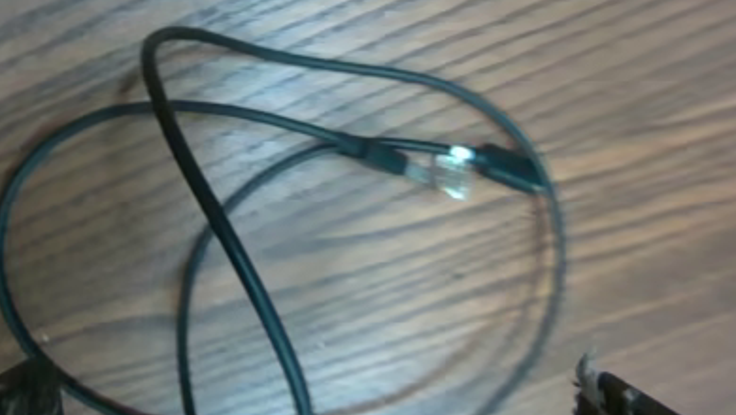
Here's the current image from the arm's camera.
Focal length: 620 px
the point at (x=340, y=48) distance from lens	20.1 cm
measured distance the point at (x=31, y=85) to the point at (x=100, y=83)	2.0 cm
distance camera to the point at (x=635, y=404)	8.3 cm
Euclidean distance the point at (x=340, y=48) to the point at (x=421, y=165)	4.9 cm
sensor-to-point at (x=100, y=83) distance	18.1 cm
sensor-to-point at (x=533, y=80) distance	22.3 cm
